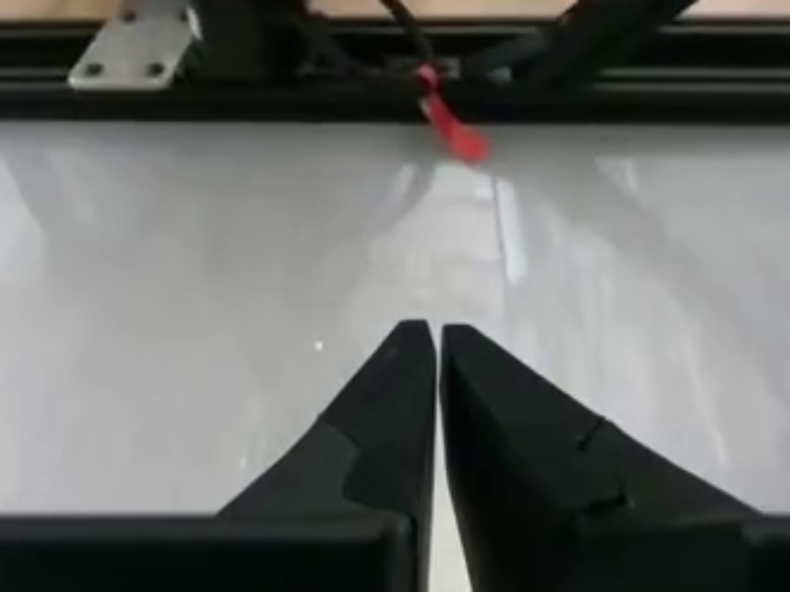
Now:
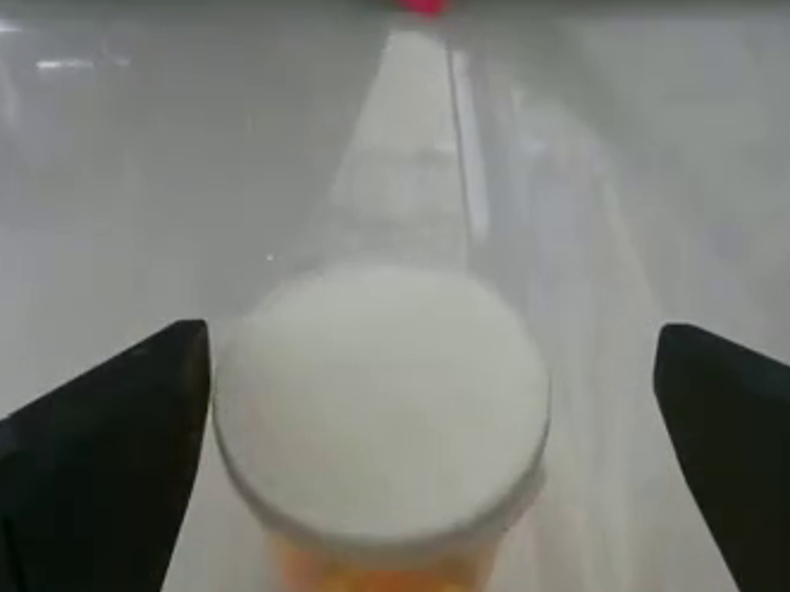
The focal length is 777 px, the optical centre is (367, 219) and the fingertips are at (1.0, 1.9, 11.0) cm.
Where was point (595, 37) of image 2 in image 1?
[628, 175]
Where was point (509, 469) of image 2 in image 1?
out of view
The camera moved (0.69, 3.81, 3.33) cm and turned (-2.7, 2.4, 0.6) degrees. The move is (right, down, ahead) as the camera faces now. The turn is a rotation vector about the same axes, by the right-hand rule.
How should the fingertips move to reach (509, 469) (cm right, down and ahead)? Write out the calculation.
In image 1: out of view, so can't triangulate
Depth: about 9.6 cm
Right of the camera = (x - centre x) * depth / focal length = (509 - 367) * 9.6 / 777 = 1.8 cm
Down from the camera = (y - centre y) * depth / focal length = (469 - 219) * 9.6 / 777 = 3.1 cm
Offset = (right, down, depth) - fingertips = (1.8, 3.1, 9.6) - (1.0, 1.9, 11.0) = (0.8, 1.2, -1.4) cm
If I closed now, would that point be between the fingertips? yes
